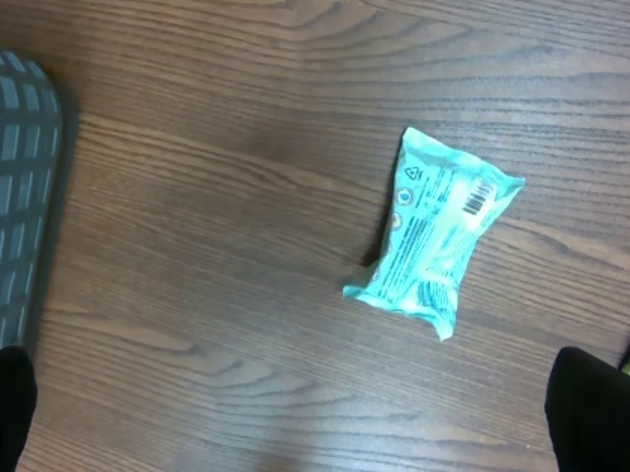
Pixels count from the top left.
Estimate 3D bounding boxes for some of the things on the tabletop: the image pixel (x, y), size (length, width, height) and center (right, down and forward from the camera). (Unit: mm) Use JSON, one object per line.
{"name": "light blue plastic packet", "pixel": [445, 199], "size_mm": [121, 82, 35], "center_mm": [79, -2, 346]}

